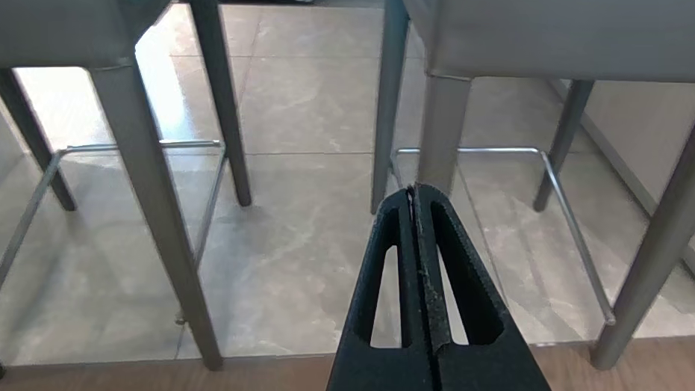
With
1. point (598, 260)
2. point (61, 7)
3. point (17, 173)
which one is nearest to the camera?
point (61, 7)

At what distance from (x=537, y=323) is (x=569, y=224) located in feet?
0.657

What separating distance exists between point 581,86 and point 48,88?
153.3cm

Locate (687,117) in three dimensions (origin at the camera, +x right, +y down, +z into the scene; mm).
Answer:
(680, -156, 930)

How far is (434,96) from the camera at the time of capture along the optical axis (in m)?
0.507

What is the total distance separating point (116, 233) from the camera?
107.7cm

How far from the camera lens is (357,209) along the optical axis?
115.1 cm

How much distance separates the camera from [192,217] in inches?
44.40

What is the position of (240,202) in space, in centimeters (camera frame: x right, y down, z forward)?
(-25.1, 1.8, 114.3)

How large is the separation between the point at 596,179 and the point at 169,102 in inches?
49.63

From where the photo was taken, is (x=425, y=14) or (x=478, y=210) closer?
(x=425, y=14)

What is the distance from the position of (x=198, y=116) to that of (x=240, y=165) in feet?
1.567

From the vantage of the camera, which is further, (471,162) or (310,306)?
(471,162)

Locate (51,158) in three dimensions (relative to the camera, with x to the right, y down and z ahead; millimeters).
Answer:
(-622, -77, 1050)

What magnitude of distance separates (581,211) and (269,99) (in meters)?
0.969

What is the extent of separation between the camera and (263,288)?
96.2 cm

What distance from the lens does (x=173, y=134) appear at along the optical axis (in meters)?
1.387

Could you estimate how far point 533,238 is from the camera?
1.083 meters

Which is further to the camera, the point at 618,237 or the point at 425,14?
the point at 618,237

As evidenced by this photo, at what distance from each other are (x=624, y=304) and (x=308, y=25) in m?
1.660

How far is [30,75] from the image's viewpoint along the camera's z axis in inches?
64.07

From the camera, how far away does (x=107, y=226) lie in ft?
3.586

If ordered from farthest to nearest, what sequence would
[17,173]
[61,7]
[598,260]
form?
[17,173], [598,260], [61,7]
